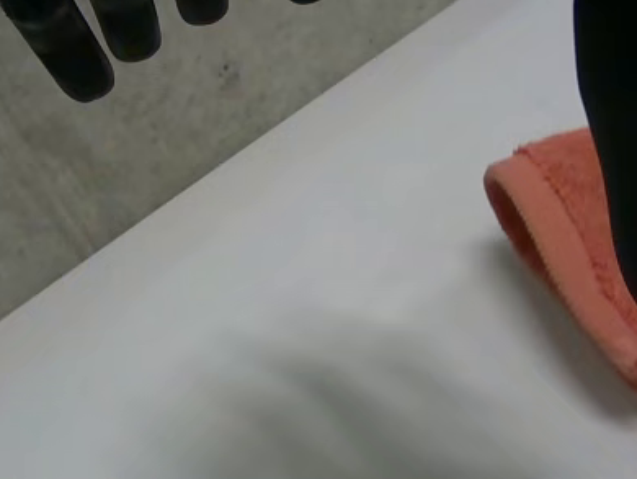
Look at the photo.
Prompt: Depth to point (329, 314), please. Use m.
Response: 0.383 meters

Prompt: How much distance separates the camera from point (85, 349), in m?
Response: 0.452 meters

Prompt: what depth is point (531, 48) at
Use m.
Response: 0.618 meters

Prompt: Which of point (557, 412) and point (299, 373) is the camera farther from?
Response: point (299, 373)

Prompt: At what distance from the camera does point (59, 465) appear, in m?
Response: 0.358 meters

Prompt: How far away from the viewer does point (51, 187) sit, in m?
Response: 0.561 meters

